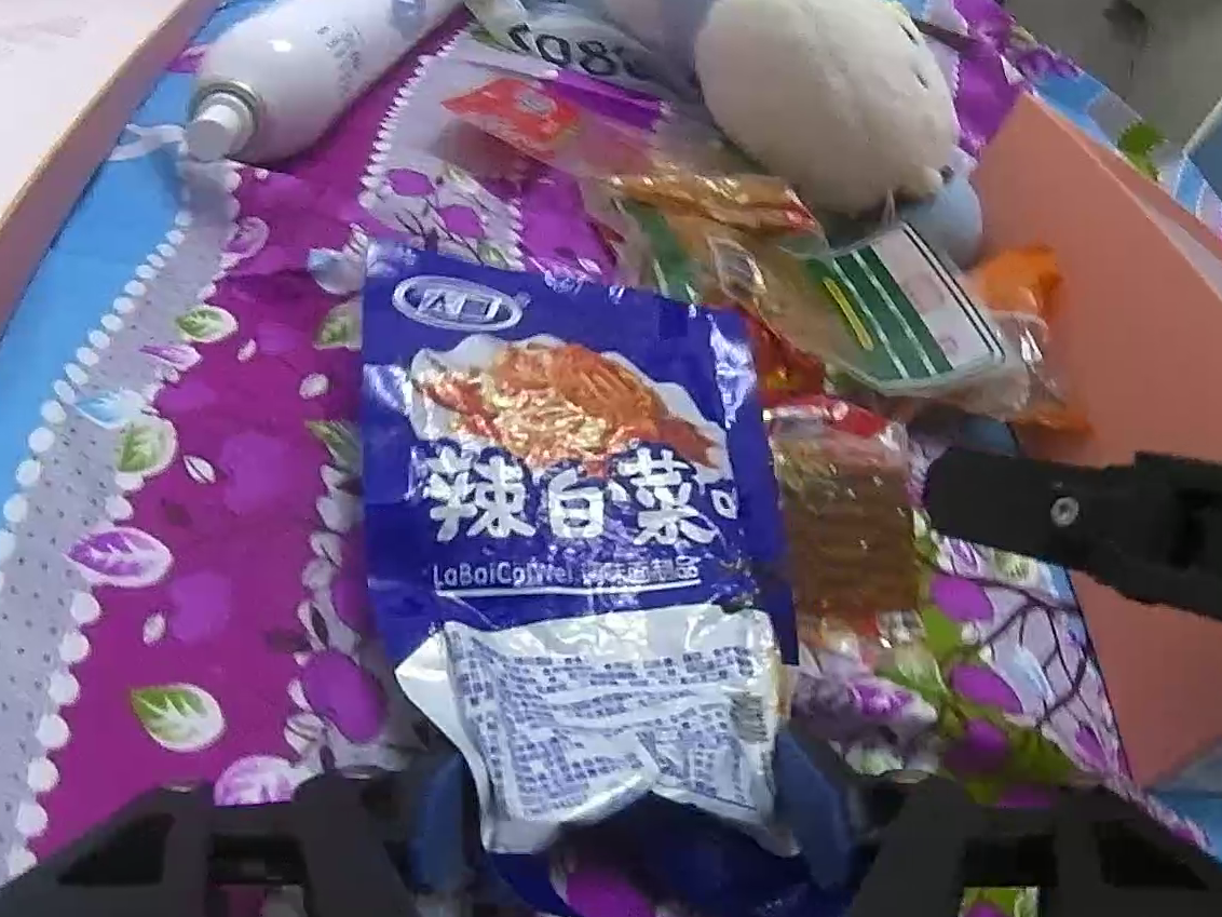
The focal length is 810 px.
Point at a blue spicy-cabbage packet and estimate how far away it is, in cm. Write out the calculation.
Position in the image: (572, 501)
Edges: (367, 549), (782, 549)
Size in the image = 782 - 367 = 415 px
Actual size ≈ 8.8 cm
Distance = focal length · actual size / size in the image = 810 · 8.8 / 415 = 17.2 cm
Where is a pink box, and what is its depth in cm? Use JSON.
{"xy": [1184, 350], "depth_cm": 24.1}
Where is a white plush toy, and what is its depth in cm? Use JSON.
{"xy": [812, 72], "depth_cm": 30.2}
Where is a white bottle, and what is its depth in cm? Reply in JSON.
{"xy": [279, 77], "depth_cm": 22.7}
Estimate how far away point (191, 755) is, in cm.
13.2
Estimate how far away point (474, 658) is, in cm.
14.5
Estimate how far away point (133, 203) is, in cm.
22.1
